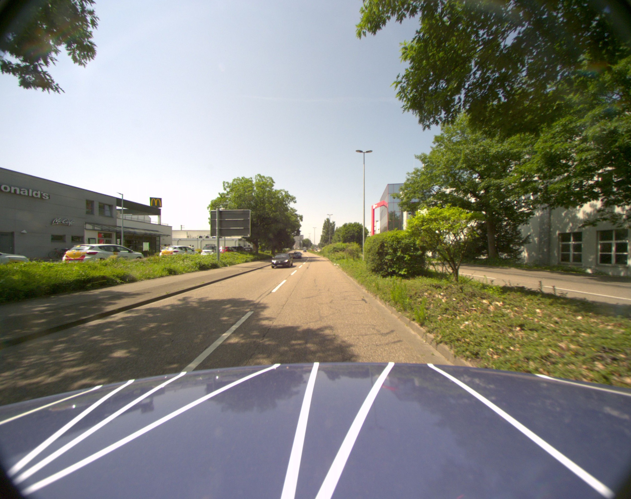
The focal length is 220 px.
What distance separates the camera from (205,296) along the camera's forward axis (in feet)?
27.5

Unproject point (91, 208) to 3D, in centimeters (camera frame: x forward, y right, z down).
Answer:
(2616, -2658, -509)

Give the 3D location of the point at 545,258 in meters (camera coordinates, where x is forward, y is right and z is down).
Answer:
(23.53, 24.25, 0.70)

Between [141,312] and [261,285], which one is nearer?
[141,312]

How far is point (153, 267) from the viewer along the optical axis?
39.5 ft

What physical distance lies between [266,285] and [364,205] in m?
12.4

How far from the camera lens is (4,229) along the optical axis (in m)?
18.5

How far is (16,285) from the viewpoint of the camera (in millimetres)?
6309

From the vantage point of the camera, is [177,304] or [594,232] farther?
[594,232]

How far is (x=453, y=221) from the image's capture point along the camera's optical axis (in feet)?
18.7

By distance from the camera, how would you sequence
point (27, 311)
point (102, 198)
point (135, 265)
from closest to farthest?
1. point (27, 311)
2. point (135, 265)
3. point (102, 198)

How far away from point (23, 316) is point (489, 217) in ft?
84.8

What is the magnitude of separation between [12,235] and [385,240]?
3078cm

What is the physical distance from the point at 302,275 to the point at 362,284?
6.39 meters

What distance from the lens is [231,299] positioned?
26.2ft

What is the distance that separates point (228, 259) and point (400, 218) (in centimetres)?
4450

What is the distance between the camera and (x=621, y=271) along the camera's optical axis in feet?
58.4

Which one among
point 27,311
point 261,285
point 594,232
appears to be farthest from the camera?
point 594,232

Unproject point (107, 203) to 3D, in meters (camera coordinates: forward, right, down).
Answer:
(27.59, -26.03, -6.02)

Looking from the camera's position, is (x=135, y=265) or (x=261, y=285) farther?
(x=135, y=265)

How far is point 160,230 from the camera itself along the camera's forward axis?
36.6 meters

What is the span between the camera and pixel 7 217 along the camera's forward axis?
1870cm

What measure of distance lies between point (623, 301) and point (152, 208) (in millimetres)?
46400
